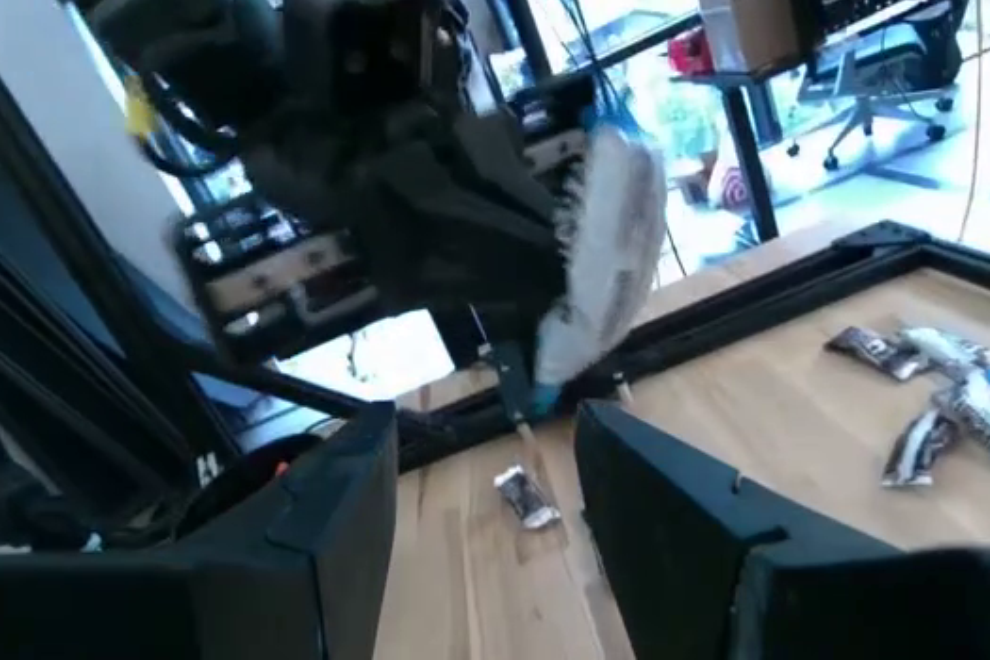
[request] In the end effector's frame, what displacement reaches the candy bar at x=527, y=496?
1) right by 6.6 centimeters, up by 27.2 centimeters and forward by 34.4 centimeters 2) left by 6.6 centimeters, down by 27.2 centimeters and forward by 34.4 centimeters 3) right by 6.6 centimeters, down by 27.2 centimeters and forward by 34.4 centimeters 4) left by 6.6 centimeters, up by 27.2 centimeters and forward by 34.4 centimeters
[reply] 3
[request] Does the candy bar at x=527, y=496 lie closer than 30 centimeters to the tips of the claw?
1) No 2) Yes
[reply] 1
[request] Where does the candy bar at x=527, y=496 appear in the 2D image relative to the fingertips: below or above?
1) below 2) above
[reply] 1
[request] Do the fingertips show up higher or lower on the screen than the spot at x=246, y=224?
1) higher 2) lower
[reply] 2
